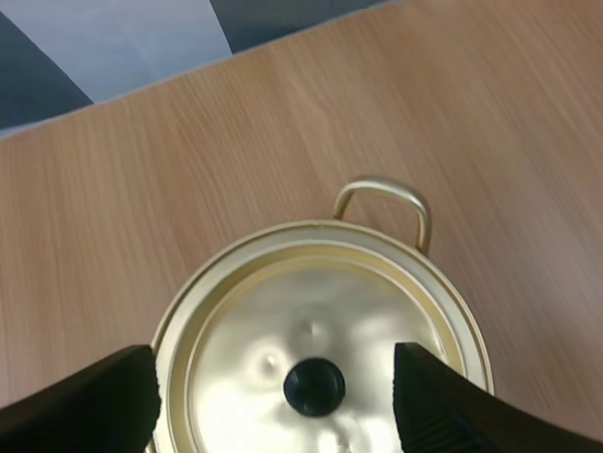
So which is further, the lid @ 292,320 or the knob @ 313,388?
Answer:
The lid.
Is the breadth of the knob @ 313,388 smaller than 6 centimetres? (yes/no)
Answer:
Yes.
